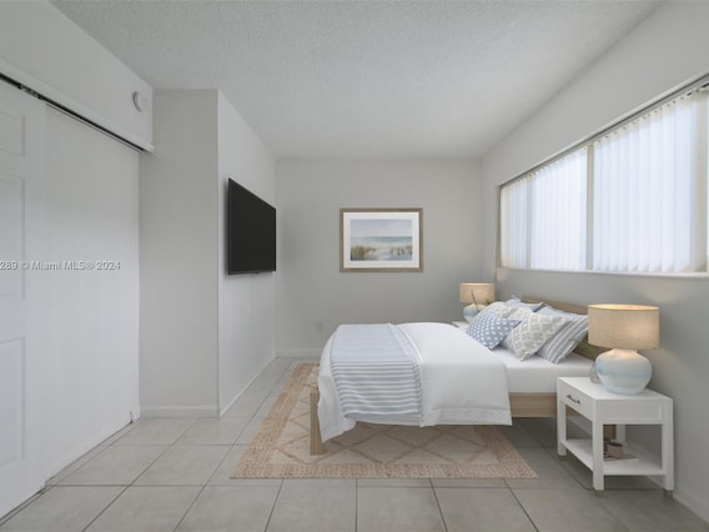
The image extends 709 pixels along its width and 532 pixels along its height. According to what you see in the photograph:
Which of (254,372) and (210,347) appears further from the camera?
(254,372)

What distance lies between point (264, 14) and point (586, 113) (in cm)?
243

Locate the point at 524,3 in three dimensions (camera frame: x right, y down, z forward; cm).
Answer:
(98, -150, 217)

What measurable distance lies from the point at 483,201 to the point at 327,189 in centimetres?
221

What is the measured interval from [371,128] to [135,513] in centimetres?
374

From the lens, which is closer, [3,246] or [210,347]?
[3,246]

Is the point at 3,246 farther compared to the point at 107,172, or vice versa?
the point at 107,172

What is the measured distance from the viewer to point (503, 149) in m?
4.57

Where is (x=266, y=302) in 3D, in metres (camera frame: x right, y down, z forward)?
(-1.15, 0.48, 4.99)

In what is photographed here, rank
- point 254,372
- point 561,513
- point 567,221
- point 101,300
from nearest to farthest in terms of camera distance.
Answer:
point 561,513, point 101,300, point 567,221, point 254,372

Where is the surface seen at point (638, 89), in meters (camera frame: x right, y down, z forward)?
(1.79, -1.11, 2.38)

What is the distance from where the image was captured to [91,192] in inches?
106

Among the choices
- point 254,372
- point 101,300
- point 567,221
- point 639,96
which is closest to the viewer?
point 639,96

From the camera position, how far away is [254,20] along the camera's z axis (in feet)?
7.67

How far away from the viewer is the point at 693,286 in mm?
1983

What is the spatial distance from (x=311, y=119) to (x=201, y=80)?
3.70 feet

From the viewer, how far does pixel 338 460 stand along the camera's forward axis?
2.52 metres

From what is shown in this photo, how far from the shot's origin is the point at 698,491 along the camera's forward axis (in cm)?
193

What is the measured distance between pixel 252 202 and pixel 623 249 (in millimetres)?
3289

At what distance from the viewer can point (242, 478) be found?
2300 mm

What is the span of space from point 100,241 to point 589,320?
131 inches

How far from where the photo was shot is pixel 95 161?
107 inches

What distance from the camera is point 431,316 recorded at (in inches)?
212
